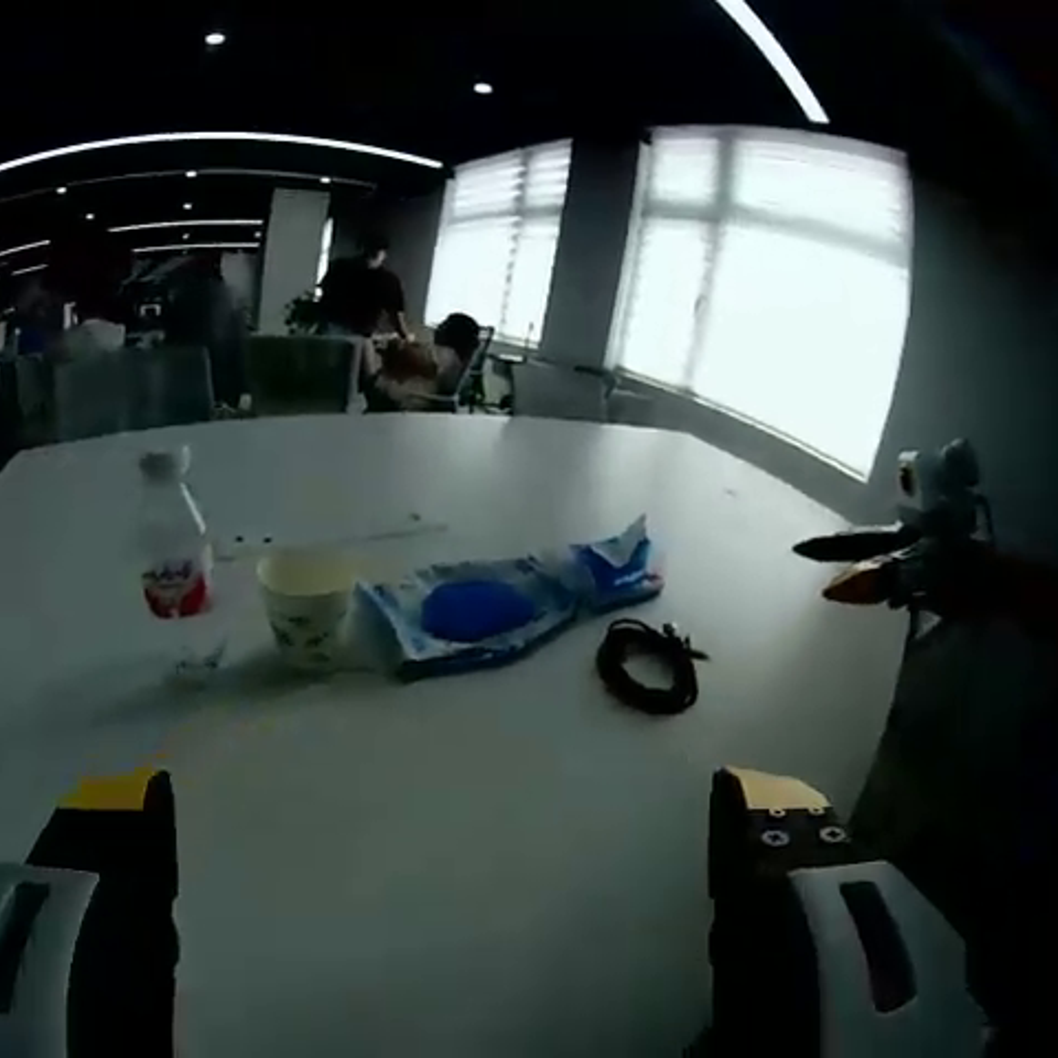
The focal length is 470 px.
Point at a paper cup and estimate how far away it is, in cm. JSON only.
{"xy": [307, 585], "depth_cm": 32.5}
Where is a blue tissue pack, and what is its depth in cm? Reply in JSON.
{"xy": [455, 616], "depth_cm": 41.6}
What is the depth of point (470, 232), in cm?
348.0
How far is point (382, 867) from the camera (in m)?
0.22
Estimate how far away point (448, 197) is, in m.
3.56
